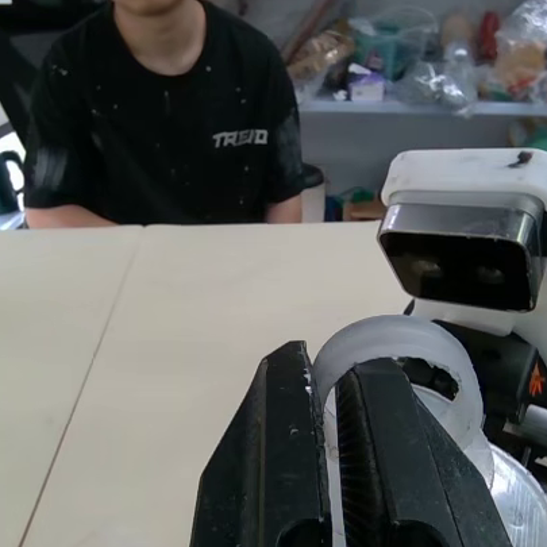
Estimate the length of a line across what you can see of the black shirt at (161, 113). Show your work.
Real size ≈ 43.6 cm
Edge pixels: (31, 113), (296, 113)
Size in pixels = 296 - 31 = 265 px
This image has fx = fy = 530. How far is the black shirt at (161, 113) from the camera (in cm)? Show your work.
Distance from the camera = focal length · real size / size in pixels = 530 · 43.6 / 265 = 87.2 cm
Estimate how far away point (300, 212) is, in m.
1.018
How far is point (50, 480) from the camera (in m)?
0.350
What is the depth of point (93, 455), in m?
0.367
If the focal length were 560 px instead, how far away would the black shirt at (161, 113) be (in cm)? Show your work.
Distance from the camera = focal length · real size / size in pixels = 560 · 43.6 / 265 = 92.1 cm
